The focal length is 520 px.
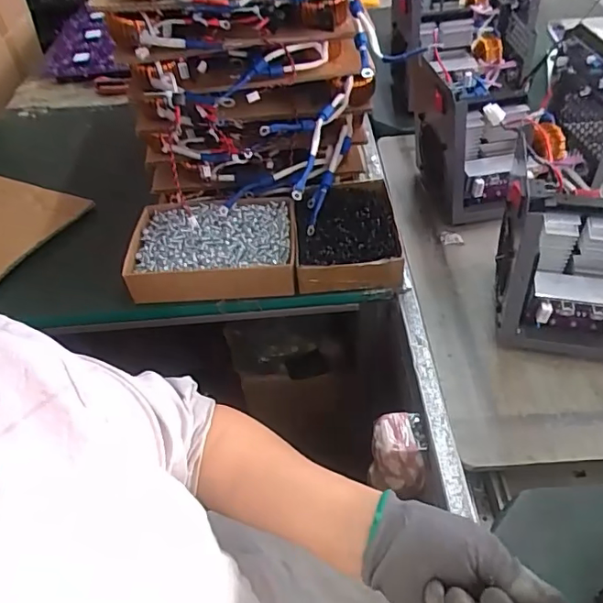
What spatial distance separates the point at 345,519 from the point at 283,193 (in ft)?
1.486

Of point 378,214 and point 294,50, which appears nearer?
point 294,50

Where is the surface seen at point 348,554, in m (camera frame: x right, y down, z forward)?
(0.033, 0.179, 0.365)

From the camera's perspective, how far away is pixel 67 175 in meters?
1.109

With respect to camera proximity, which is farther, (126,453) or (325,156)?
(325,156)

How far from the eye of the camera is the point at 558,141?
0.696 meters

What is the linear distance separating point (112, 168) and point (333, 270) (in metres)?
0.691

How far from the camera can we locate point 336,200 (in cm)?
71.8

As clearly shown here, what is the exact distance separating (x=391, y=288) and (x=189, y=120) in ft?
1.067

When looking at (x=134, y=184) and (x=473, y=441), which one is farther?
(x=134, y=184)

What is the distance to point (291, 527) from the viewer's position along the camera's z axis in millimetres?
393

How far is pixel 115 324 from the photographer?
687mm

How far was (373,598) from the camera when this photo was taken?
0.536 m

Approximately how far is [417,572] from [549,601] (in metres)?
0.084

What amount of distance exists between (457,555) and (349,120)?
21.09 inches

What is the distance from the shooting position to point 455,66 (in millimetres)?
896

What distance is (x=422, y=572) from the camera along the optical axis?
0.351m

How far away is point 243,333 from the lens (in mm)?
901

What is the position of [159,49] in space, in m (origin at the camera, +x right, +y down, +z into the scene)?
(-0.164, -0.291, 0.597)

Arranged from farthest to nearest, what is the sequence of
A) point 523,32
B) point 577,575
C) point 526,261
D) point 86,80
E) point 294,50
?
1. point 86,80
2. point 523,32
3. point 294,50
4. point 526,261
5. point 577,575

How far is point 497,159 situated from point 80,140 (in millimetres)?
817

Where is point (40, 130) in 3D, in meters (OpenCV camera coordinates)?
(-0.532, -0.349, 1.054)

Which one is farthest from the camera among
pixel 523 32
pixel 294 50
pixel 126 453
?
pixel 523 32
